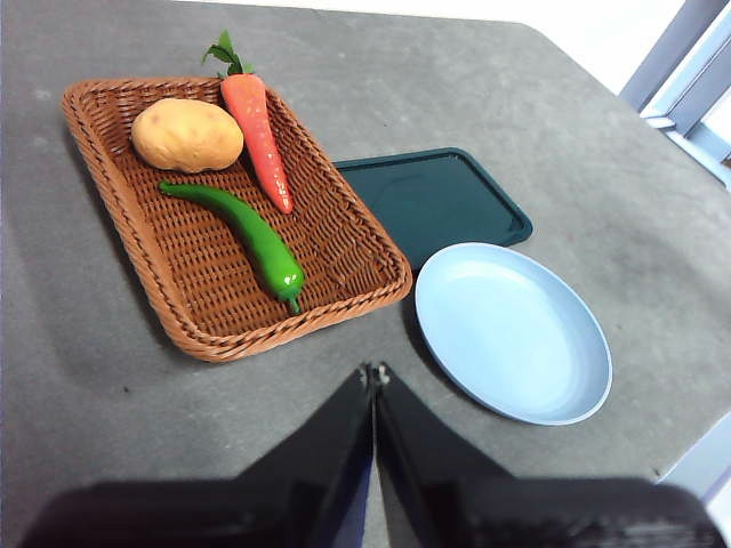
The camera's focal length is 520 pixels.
Q: Of point (x=401, y=27) and the rounded yellow-orange potato at (x=185, y=134), which lies nearer to the camera?
A: The rounded yellow-orange potato at (x=185, y=134).
Q: What depth does the camera see point (x=640, y=444) at? Round it.
A: 0.47 m.
Q: The brown woven wicker basket at (x=206, y=274) — depth? Round it.
A: 0.42 m.
Q: How far is the glossy dark-green elongated pepper at (x=265, y=244) from me, looking through this camera? Round it.
A: 0.41 m.
Q: Tell me the distance between the camera and point (x=480, y=369). Round it.
A: 0.46 m.
Q: How far back from the lens is point (x=452, y=228)? Round it.
A: 0.58 m.
Q: I want to know how far point (x=636, y=327) is from the camera. Round it.
A: 0.58 m.
Q: Depth-wise, which is further back, point (x=476, y=58) or point (x=206, y=235)?
A: Point (x=476, y=58).
